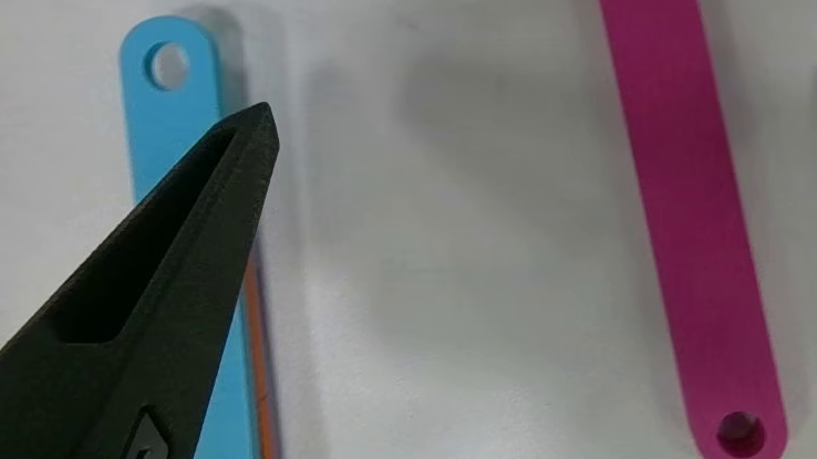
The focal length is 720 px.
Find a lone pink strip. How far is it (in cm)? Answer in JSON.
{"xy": [674, 147], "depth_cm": 13.4}
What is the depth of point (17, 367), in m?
0.074
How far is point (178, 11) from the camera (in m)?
0.152
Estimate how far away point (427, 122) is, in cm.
14.7
